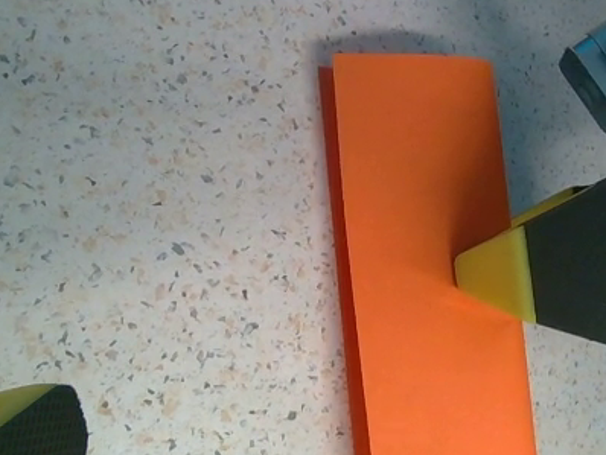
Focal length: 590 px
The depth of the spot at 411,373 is nine inches.
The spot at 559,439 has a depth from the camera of thirteen inches.
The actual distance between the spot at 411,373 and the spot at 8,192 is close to six inches.
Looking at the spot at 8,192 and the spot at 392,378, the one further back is the spot at 392,378.
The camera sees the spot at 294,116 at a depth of nine inches.
